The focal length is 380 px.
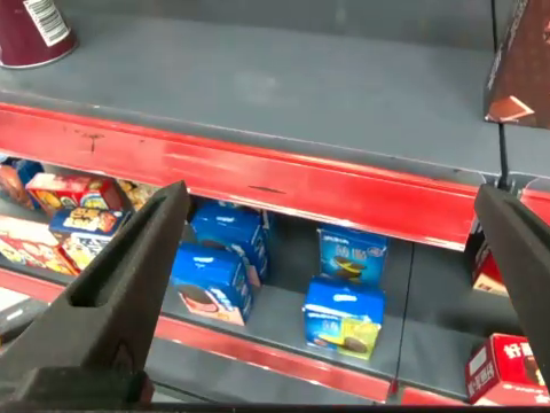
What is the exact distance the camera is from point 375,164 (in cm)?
22.1

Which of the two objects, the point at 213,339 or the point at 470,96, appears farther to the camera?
the point at 213,339

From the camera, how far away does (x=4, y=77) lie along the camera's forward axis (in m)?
0.31

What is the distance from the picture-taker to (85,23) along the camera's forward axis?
36.7 centimetres

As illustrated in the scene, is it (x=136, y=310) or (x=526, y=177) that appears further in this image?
(x=526, y=177)

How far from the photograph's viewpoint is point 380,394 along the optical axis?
52.3 centimetres

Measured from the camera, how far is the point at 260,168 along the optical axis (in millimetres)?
240

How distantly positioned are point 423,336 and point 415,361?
1.56 inches

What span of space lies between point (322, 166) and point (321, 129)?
0.099 ft

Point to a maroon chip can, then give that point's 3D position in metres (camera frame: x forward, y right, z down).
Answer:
(17,28), at (0.302, -0.196, -0.136)

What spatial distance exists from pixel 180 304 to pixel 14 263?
32.4 centimetres

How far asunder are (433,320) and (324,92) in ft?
1.42

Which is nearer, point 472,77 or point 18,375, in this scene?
point 18,375

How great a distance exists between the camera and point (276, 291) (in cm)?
60.7

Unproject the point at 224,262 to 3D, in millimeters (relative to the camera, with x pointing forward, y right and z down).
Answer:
(509, -67, 74)

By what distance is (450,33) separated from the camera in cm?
29.9

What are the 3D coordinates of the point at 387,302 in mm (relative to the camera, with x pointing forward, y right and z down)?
(576, 178, 151)

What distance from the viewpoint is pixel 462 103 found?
9.56 inches
